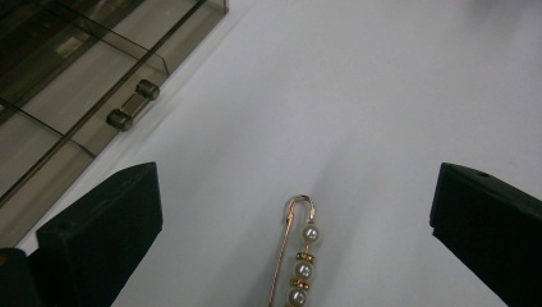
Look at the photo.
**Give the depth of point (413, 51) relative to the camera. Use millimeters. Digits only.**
223

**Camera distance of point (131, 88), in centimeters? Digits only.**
16.2

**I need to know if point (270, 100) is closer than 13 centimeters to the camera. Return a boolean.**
false

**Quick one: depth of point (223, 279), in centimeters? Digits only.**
14.8

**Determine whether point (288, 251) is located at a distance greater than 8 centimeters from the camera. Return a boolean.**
true

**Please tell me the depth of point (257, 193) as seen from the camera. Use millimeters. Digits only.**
167

